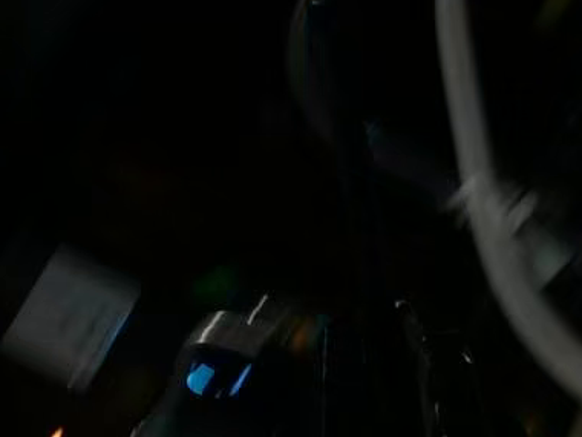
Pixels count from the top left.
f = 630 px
1. Guess how far the surface at x=98, y=359 is from the lens. Reply in plain English.
Relative to the camera, the surface at x=98, y=359 sits at a depth of 57.3cm.
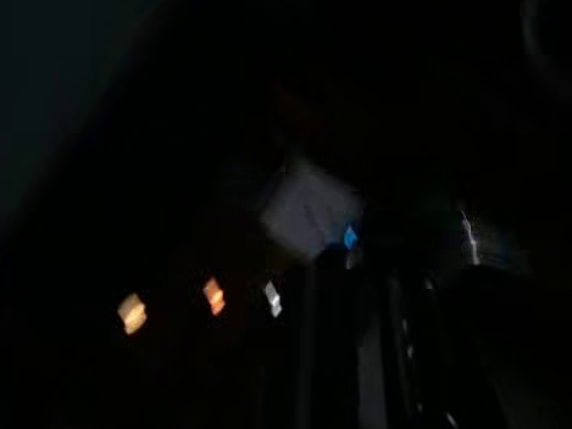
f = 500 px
2. Guess how far the surface at x=406, y=383 is from the lens. Reply in plain English.
Relative to the camera, the surface at x=406, y=383 sits at a depth of 7.2cm.
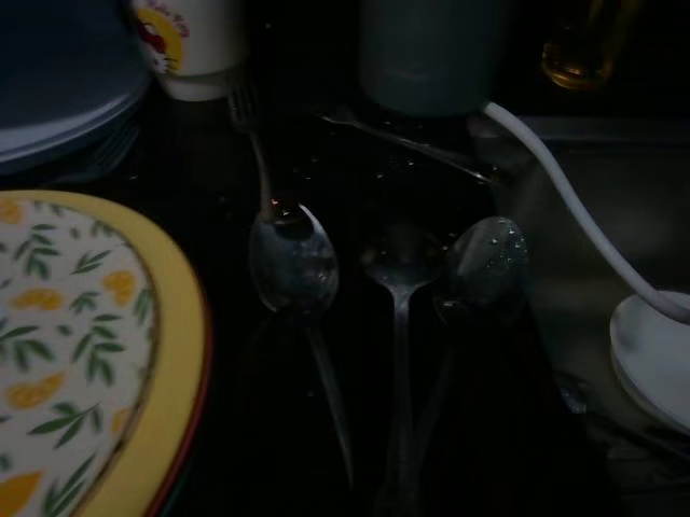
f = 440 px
3. Guess how far the surface at x=40, y=485 is from the lens. Reply in plain English.
Relative to the camera, the surface at x=40, y=485 sits at a depth of 12.7cm.
